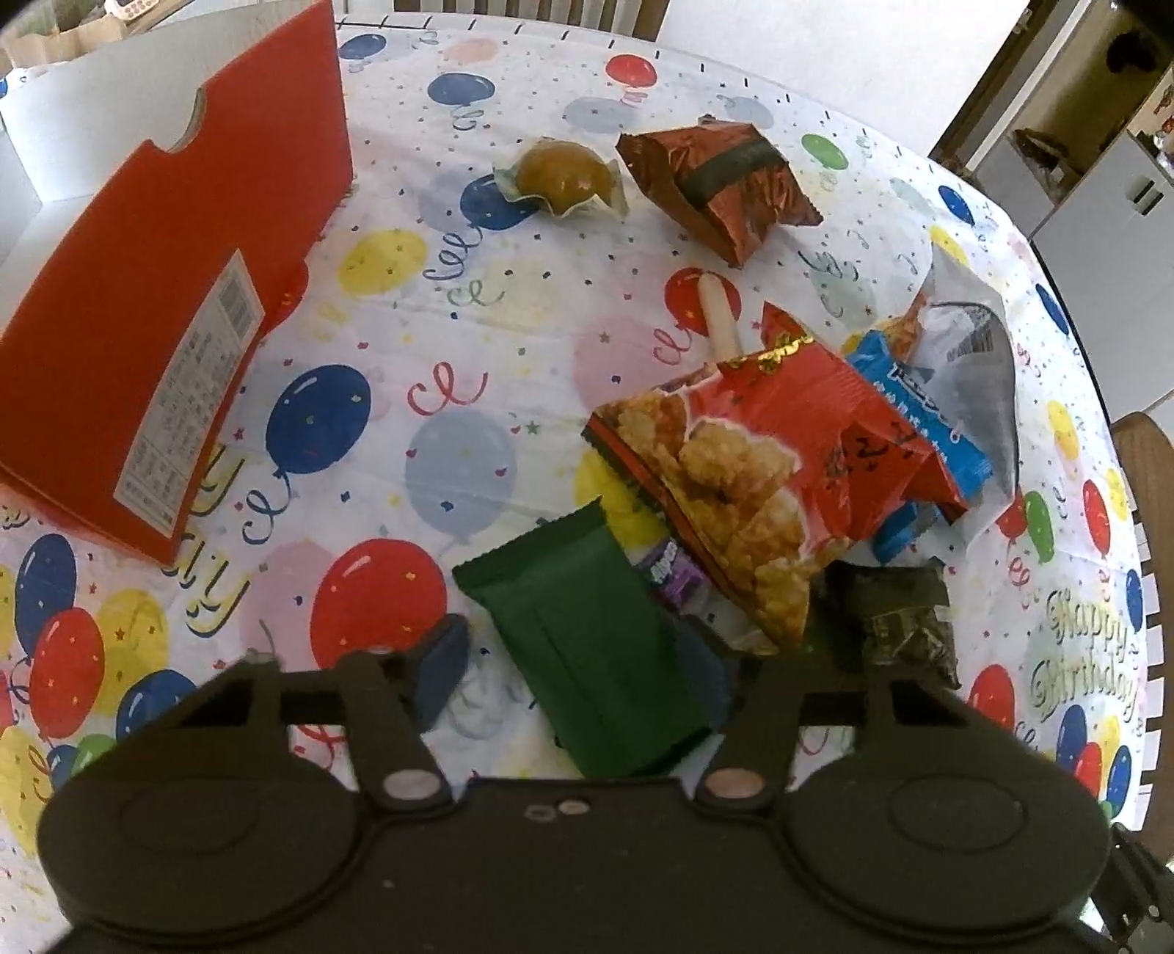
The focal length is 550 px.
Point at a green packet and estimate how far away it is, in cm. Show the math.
Pixel: (580, 624)
Edges: (529, 688), (659, 609)
Apparent size = sqrt((659 - 529)^2 + (688 - 609)^2) = 152 px
Physical size ≈ 4.2 cm
Distance = focal length * physical size / apparent size = 550 * 4.2 / 152 = 15.2 cm
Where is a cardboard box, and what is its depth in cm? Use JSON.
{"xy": [185, 157], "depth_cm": 10.1}
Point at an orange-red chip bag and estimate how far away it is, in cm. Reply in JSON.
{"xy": [772, 459], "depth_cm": 13.4}
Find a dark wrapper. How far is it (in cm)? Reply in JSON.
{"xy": [723, 183], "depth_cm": 19.6}
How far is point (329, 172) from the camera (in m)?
0.191
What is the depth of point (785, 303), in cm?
23.1
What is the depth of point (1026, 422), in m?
0.241
